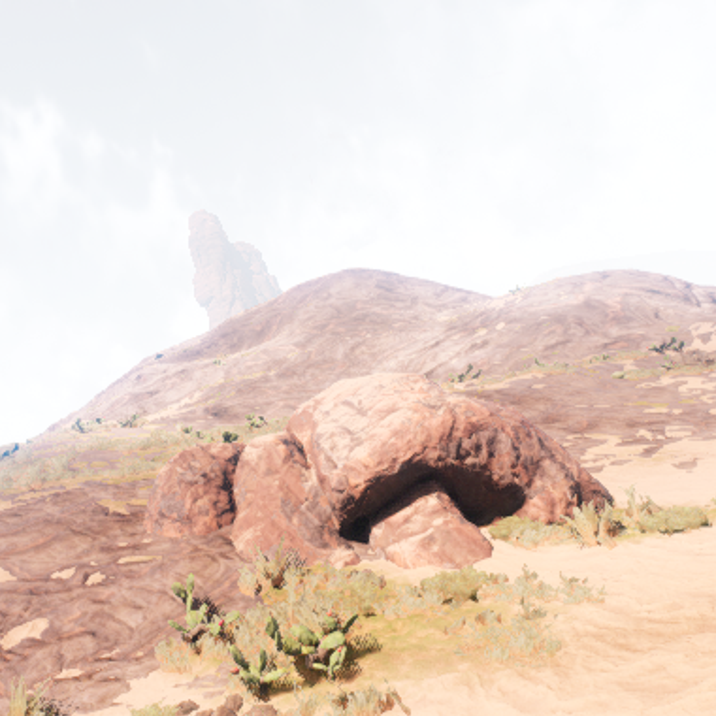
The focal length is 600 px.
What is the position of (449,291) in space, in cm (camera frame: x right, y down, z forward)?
(630, -471, 4448)

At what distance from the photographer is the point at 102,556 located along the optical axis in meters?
6.79

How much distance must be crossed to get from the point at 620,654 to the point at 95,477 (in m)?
8.79

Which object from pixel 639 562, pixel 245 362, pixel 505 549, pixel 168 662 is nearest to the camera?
pixel 168 662

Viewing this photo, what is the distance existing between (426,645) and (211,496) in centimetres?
408

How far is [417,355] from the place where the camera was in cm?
2821

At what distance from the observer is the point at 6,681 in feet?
15.7

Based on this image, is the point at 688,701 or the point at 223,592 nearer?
the point at 688,701

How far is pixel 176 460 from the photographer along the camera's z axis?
804 centimetres

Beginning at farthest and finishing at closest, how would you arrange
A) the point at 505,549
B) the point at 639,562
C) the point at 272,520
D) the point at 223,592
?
the point at 272,520 > the point at 505,549 > the point at 223,592 > the point at 639,562

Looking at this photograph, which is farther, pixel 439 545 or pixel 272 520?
pixel 272 520

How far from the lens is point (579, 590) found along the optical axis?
195 inches

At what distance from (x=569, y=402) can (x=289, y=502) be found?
8.43m

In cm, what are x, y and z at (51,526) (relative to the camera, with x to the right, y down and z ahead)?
(-411, 227, 763)

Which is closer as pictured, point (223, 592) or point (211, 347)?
point (223, 592)

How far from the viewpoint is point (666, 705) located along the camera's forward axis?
313cm

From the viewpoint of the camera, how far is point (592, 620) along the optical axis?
14.7 ft

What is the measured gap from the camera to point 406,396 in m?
7.92

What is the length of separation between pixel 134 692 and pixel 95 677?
54cm

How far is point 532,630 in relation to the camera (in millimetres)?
4304

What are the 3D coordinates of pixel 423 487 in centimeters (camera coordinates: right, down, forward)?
(72, 153, 718)

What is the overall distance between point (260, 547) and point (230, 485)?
5.34 feet

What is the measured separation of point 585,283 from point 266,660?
29.0 metres
